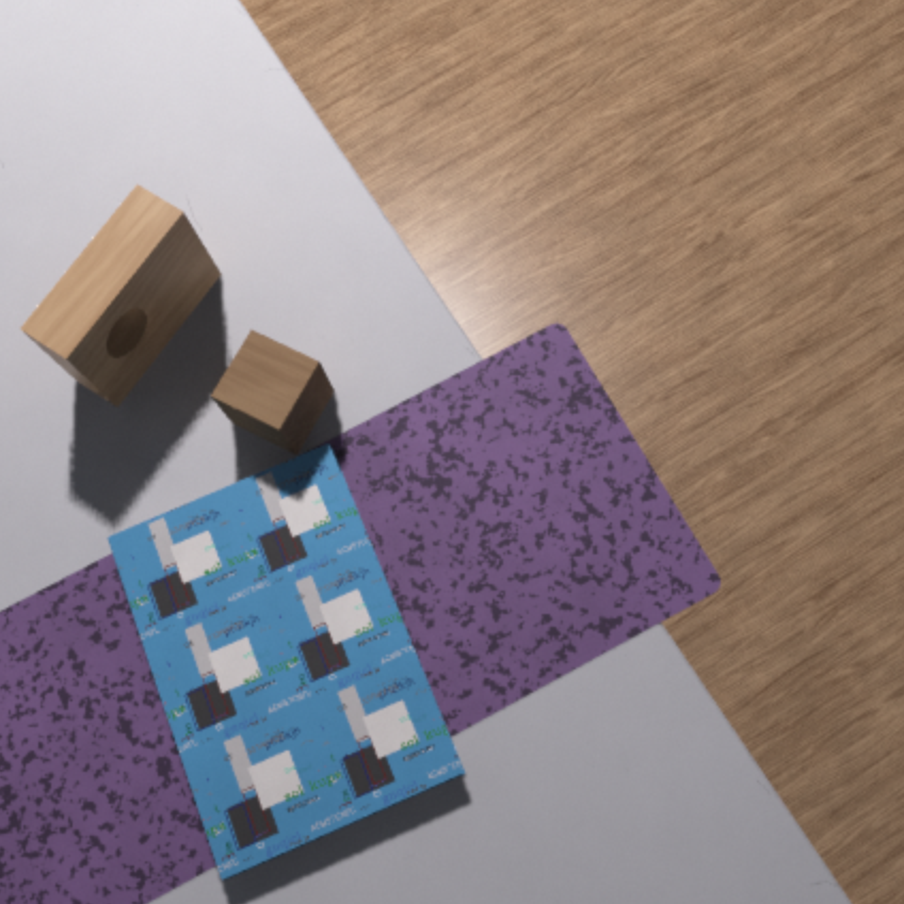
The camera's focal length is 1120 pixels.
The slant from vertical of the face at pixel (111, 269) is 90°.
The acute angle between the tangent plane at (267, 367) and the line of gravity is 90°.
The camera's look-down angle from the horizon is 71°.
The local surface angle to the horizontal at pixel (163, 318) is 90°.
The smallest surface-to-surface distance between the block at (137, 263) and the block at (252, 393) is 6.8 centimeters.
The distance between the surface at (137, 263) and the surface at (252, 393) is 10.6 centimeters.
